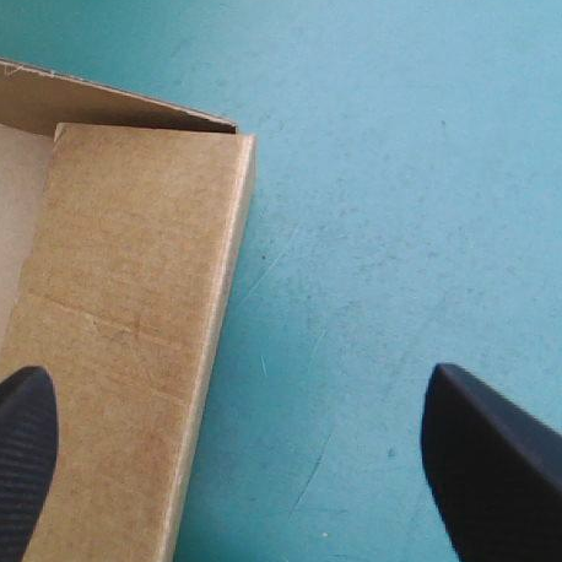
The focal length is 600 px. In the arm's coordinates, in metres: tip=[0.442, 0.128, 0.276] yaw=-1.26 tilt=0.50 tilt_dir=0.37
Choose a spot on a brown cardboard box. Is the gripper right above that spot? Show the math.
Brown cardboard box: at (1, 249)
Where the gripper would land: (239, 360)
Offset right in the image: about -0.125 m
Offset up in the image: about 0.055 m
Image right, in the arm's axes = (cos(yaw), sin(yaw)) = (cos(-1.26), sin(-1.26)) = (0.306, -0.952)
Image up, in the arm's axes = (-sin(yaw), cos(yaw)) = (0.952, 0.306)
Move = offset right * image right + offset up * image up = -0.125 * (0.306, -0.952) + 0.055 * (0.952, 0.306) = (0.014, 0.136) m
New position = tip + move = (0.442, 0.128) + (0.014, 0.136) = (0.456, 0.264) m
Length of the move = sqrt(0.014^2 + 0.136^2) = 0.137 m
Lined up (within 0.02 m)? 0.137 >= 0.02, so no
